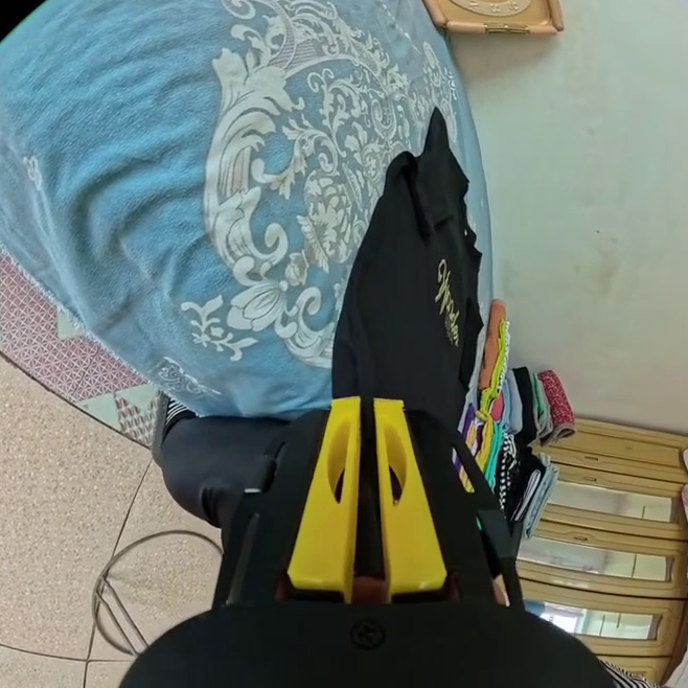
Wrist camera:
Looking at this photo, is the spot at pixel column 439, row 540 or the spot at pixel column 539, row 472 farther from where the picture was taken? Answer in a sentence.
Of the spot at pixel column 439, row 540 and the spot at pixel column 539, row 472, the more distant from the viewpoint is the spot at pixel column 539, row 472.
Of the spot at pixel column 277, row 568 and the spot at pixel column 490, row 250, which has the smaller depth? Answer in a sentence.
Between the spot at pixel column 277, row 568 and the spot at pixel column 490, row 250, the one more in the foreground is the spot at pixel column 277, row 568.
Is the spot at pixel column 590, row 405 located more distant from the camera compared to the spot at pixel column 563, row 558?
yes
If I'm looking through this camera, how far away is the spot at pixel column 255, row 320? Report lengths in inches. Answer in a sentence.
The scene depth at the spot at pixel column 255, row 320 is 7.4 in.
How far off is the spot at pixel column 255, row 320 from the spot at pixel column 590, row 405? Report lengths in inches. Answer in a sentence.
Measured point to point, the spot at pixel column 590, row 405 and the spot at pixel column 255, row 320 are 85.6 in apart.
